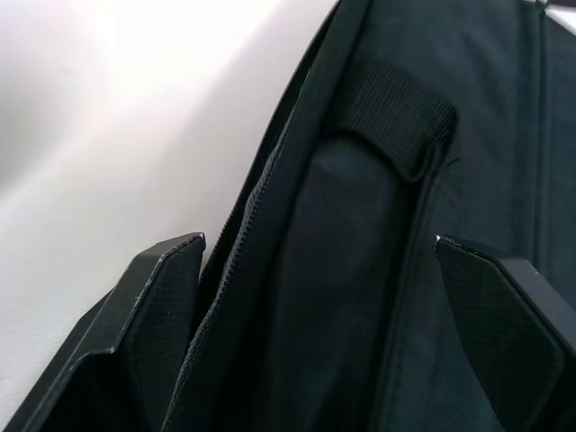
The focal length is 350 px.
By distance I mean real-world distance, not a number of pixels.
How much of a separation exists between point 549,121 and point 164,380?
21.0 cm

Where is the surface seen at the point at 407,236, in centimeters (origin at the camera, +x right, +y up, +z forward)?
(4.5, -0.8, 13.0)

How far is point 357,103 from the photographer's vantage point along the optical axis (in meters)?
0.139

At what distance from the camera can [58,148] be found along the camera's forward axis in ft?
0.393

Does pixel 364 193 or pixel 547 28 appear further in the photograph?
pixel 547 28

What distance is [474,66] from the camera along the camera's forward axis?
0.576ft

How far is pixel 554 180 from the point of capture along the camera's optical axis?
0.556ft

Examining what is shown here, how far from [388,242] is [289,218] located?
0.040 metres

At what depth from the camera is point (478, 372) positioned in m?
0.078

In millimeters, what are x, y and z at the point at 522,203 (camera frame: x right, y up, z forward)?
(110, 5, 162)

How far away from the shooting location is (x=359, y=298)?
0.116m

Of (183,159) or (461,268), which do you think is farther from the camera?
(183,159)

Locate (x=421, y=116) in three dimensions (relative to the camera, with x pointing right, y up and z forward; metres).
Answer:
(0.056, 0.041, 0.145)

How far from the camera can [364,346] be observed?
0.361 ft

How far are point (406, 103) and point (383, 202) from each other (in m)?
0.045

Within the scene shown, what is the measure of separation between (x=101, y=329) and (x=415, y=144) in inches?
4.91

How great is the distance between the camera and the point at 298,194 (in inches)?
4.63

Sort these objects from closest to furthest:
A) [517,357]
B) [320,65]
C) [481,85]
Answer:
[517,357] < [320,65] < [481,85]

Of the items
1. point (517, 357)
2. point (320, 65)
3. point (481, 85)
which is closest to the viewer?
point (517, 357)

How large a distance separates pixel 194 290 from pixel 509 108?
182 millimetres

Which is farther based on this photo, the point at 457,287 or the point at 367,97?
the point at 367,97

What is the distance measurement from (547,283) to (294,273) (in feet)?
0.215

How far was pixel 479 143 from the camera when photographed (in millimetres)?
158
